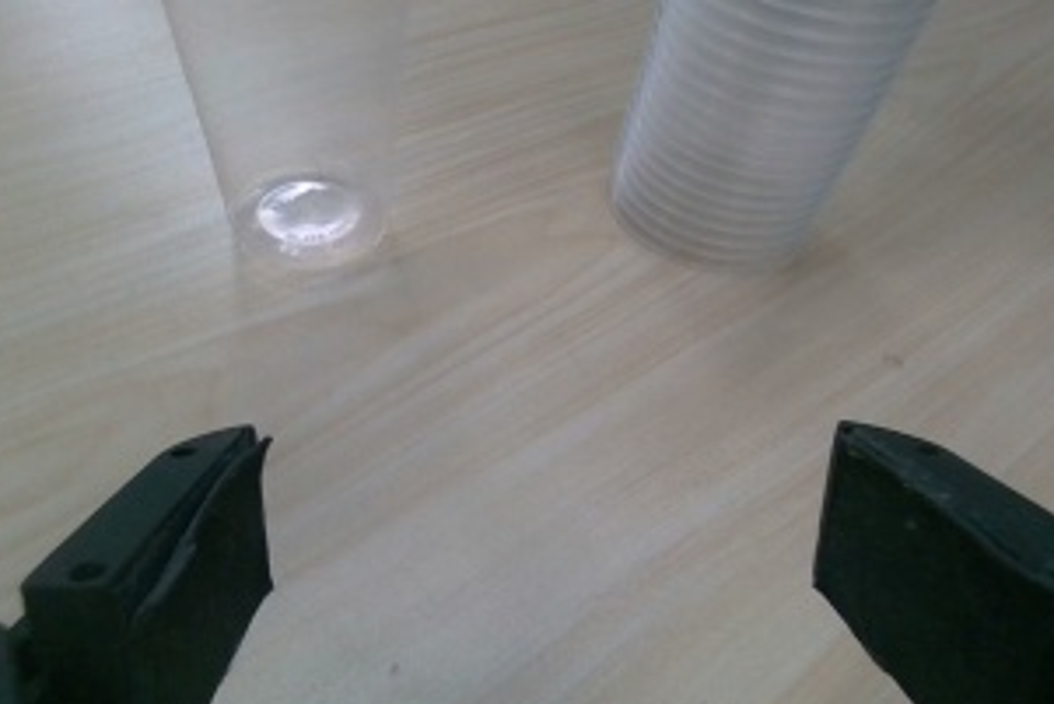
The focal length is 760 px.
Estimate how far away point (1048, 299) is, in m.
0.255
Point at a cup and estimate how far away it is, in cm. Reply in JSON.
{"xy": [292, 61], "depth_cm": 17.6}
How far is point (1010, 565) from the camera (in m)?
0.067
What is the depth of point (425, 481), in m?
0.190
